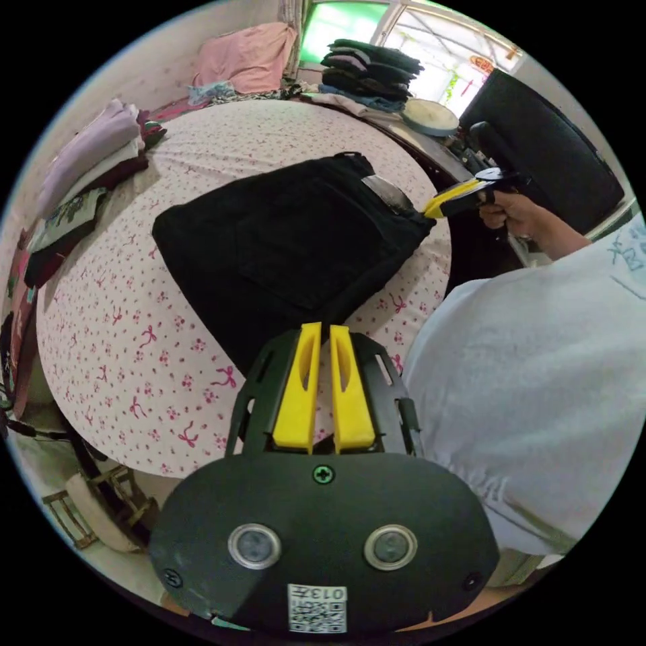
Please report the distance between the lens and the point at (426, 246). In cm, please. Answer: 35 centimetres, roughly.
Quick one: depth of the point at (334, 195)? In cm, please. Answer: Somewhere near 29 centimetres.
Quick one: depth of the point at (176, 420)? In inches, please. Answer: Somewhere near 7 inches.
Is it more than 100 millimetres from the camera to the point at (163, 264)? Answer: yes
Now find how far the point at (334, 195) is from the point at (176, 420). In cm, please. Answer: It comes to 42 centimetres.
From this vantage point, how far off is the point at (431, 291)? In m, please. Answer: I'd estimate 0.32 metres.
